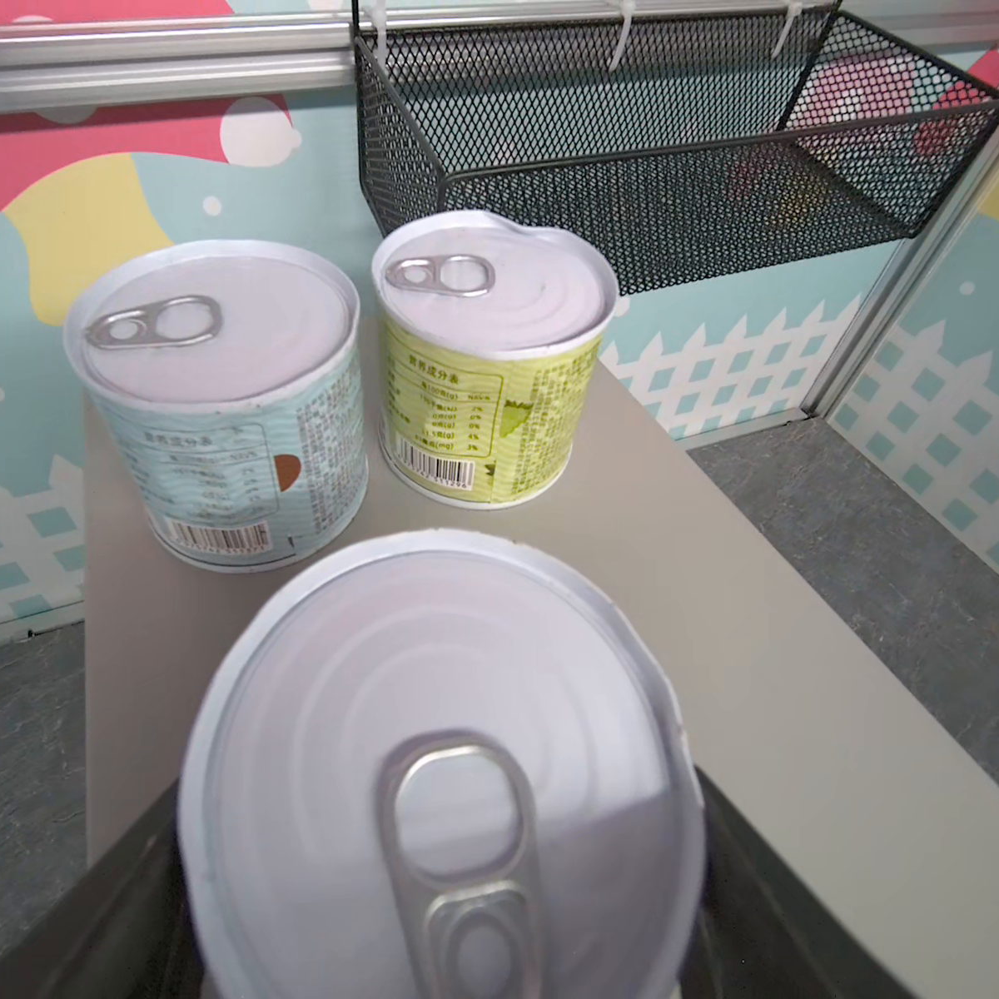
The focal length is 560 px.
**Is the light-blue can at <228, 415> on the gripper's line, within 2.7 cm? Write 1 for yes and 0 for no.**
0

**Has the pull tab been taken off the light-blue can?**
No, the pull tab is still on its lid.

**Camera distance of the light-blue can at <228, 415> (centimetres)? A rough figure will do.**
13

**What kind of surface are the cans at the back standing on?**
A plain grey-beige tabletop

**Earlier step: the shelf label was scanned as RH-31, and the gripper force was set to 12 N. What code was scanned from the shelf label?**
The shelf label was scanned as RH-31.

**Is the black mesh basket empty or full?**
The black mesh basket looks empty.

